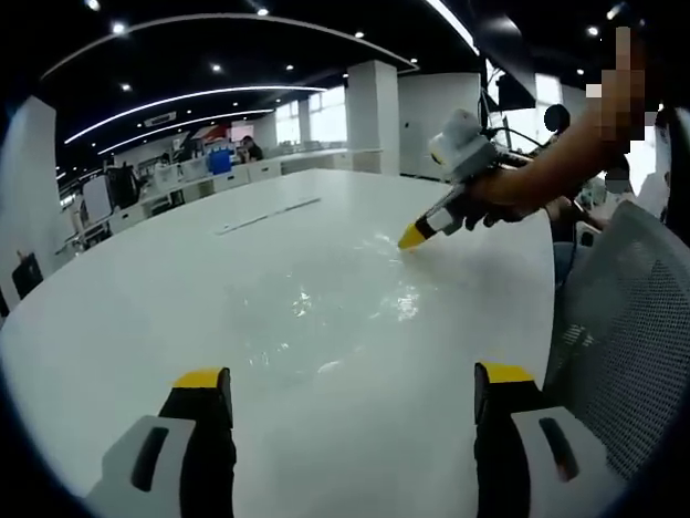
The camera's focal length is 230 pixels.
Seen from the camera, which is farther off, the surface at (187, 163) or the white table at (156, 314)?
the surface at (187, 163)
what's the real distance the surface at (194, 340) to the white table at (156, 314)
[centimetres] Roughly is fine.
approx. 10cm
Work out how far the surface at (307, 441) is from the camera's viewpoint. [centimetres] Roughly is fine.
approx. 12cm
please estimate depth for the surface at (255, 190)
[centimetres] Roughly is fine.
approx. 85cm
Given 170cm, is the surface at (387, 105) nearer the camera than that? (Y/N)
N
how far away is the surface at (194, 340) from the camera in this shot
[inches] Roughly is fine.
approx. 8in
